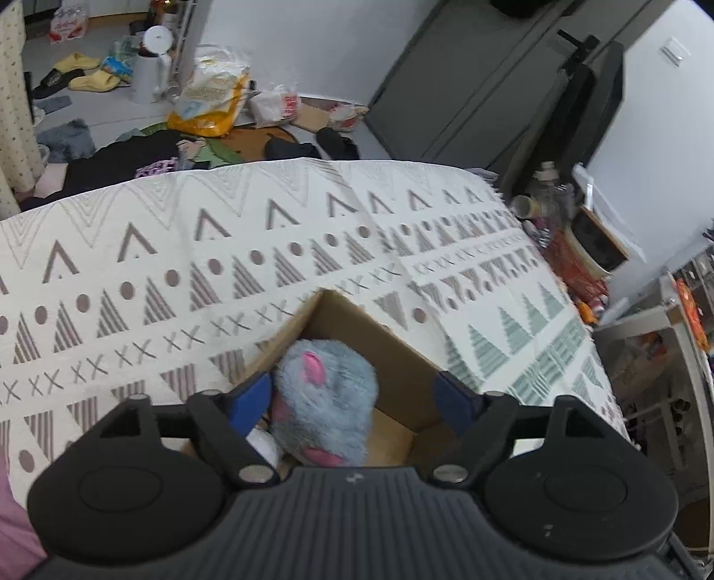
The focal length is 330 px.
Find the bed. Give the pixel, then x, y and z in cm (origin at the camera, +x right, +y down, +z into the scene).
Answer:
(188, 250), at (-16.0, -4.5, 29.1)

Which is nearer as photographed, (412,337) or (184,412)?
(184,412)

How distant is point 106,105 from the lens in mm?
829

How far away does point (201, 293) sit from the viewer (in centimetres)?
28.1

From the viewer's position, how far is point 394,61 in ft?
4.188

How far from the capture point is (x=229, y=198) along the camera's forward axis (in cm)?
33.9

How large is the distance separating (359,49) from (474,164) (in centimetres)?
70.8

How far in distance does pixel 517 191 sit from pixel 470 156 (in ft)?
1.656

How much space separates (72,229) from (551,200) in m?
0.933

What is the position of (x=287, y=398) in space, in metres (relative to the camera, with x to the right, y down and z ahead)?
(-0.043, 0.066, 0.207)

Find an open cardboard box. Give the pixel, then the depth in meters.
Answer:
(357, 330), 0.245 meters

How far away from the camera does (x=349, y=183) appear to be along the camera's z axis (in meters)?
0.447

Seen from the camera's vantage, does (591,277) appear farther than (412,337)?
Yes

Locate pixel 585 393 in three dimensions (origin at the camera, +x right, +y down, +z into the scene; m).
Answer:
(0.402, 0.167, 0.456)

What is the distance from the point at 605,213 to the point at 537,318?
1.402 ft

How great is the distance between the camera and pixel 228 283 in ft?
0.978

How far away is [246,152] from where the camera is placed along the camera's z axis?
102.1 cm

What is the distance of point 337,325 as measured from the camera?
25.0 cm

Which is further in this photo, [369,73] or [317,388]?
[369,73]
